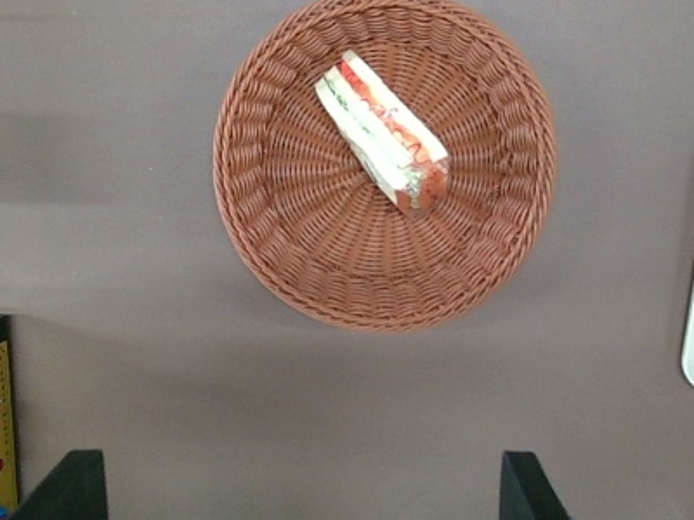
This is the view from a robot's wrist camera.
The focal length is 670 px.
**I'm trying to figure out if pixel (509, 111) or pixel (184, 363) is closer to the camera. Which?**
pixel (509, 111)

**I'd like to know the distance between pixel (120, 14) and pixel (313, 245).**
27.4 cm

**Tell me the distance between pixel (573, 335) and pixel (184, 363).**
38.4 cm

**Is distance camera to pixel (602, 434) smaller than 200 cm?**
yes

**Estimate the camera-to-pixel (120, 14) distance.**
61.0 cm

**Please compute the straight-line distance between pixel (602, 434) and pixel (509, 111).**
33.7 cm

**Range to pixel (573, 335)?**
65.3 cm

